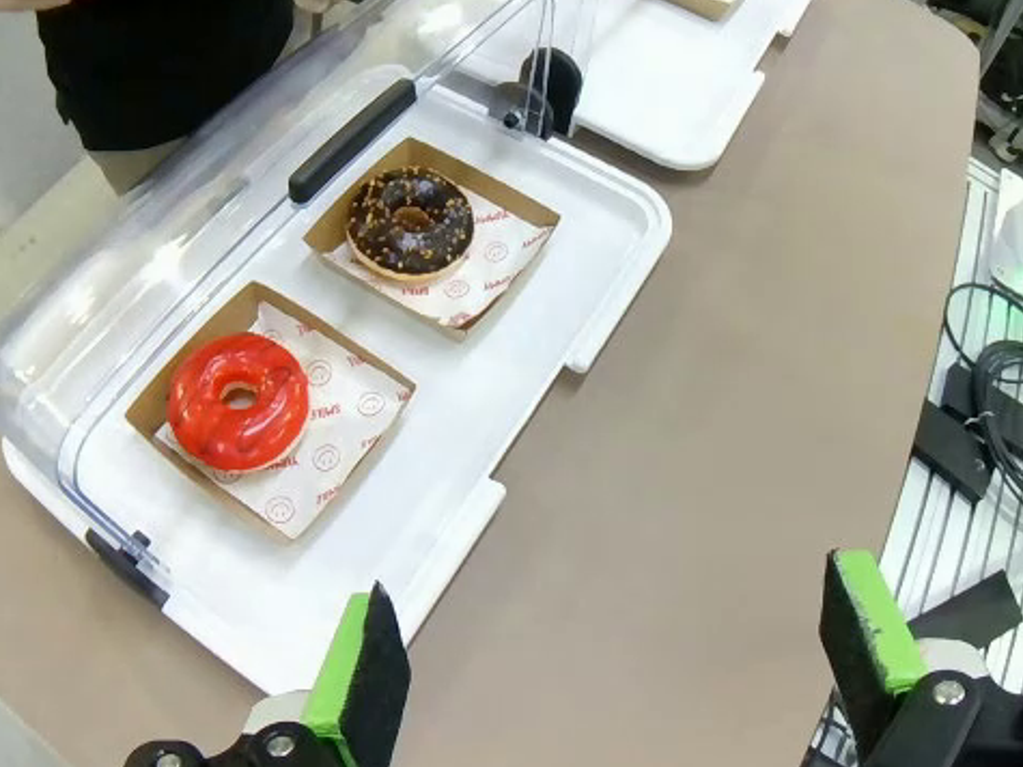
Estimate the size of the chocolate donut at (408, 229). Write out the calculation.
Real size: about 9.0 cm
Opposite edges: (354, 196), (464, 251)
Size in the image = sqrt((464 - 354)^2 + (251 - 196)^2) = 123 px
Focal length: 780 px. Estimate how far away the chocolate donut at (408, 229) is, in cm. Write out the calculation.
Distance from the camera = focal length * real size / size in the image = 780 * 9.0 / 123 = 57.1 cm
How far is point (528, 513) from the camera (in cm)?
48.8
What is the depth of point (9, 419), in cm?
30.8
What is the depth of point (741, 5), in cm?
80.4
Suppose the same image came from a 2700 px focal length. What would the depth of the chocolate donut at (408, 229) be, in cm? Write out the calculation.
Distance from the camera = focal length * real size / size in the image = 2700 * 9.0 / 123 = 197.6 cm
